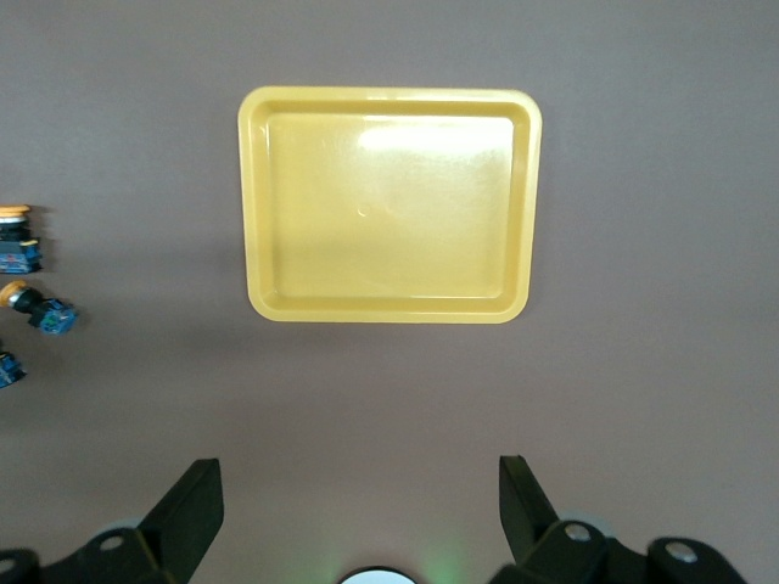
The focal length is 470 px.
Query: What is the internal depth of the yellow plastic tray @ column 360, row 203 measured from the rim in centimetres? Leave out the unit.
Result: 3
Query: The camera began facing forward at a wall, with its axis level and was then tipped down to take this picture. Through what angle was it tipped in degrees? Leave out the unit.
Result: 77
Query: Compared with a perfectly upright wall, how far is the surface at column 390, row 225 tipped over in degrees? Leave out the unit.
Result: 90
